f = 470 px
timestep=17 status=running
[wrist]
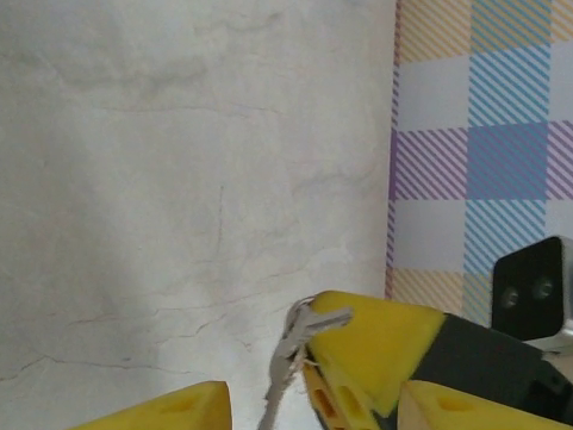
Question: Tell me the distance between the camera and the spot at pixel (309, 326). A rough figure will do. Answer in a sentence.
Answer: I'd estimate 13 centimeters.

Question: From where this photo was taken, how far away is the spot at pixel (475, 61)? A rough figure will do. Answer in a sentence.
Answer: It's roughly 55 centimeters from the lens.

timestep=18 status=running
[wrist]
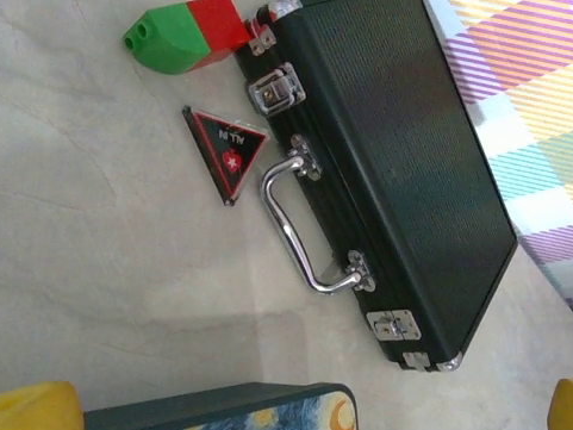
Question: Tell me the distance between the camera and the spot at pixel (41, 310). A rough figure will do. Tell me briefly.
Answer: 22 centimeters, roughly.

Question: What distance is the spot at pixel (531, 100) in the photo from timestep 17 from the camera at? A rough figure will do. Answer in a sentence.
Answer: That's 52 centimeters.

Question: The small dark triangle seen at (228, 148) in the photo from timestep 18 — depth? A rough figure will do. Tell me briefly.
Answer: 31 centimeters, roughly.

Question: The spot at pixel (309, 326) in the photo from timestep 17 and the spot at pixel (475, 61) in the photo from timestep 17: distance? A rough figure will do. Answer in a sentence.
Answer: My estimate is 52 centimeters.

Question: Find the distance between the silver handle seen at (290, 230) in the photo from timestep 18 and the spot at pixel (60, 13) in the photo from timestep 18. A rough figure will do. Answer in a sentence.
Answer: I'd say 19 centimeters.

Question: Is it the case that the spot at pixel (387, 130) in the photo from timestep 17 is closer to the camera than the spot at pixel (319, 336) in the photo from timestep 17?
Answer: no

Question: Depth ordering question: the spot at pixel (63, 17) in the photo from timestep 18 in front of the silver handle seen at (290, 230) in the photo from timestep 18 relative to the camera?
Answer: yes

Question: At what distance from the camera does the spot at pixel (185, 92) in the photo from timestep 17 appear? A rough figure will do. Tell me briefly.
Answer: Estimated at 26 centimeters.

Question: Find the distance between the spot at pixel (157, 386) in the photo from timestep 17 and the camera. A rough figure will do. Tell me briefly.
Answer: About 25 centimeters from the camera.

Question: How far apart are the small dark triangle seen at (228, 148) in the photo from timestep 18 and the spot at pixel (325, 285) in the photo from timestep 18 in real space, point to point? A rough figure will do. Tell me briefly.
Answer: Straight line: 12 centimeters.

